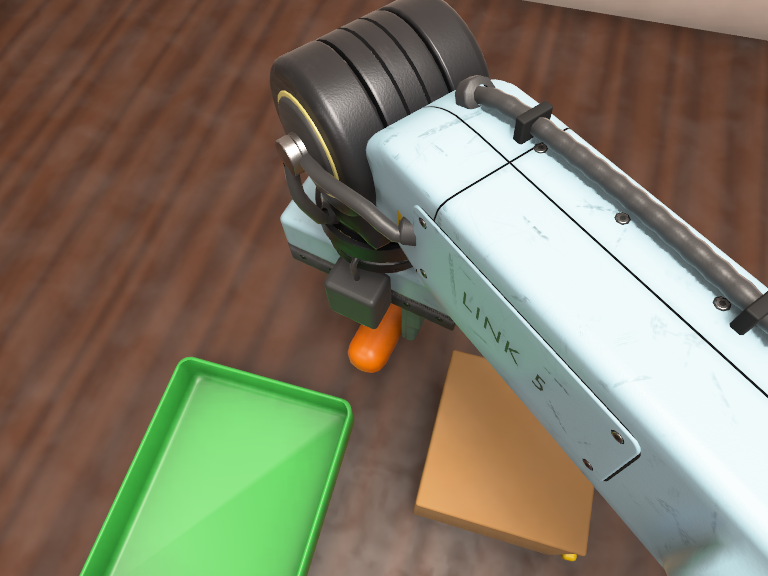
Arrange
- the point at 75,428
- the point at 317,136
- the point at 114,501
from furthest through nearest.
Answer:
the point at 75,428, the point at 114,501, the point at 317,136

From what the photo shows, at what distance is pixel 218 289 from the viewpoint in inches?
19.44

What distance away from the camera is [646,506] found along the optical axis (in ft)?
0.499

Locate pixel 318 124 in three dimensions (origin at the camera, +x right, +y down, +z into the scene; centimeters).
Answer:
(-2.3, -5.7, 19.6)

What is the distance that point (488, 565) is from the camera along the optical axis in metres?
0.393

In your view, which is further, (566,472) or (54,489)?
(54,489)

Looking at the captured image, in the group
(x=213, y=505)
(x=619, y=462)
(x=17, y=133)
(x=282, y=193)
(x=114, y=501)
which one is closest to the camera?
(x=619, y=462)

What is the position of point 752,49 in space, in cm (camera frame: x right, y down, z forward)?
(39.8, -25.8, 60.5)

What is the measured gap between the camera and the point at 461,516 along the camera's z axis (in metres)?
0.330

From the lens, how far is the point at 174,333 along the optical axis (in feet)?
1.563

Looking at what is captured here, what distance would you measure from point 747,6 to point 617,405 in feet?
2.100

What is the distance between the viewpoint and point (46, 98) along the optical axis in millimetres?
599

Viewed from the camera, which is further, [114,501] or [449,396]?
[114,501]

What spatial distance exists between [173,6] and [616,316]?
69.0 cm

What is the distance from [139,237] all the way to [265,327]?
0.156 meters

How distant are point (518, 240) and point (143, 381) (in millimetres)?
394

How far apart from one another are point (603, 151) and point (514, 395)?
1.007 ft

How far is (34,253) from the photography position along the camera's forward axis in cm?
51.5

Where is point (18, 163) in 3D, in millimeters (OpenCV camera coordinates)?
(-367, -125, 561)

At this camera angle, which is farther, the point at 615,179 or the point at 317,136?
the point at 317,136

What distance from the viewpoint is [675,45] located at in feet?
2.002

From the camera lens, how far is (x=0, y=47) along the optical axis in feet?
2.085

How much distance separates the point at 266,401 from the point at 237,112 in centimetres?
31.2
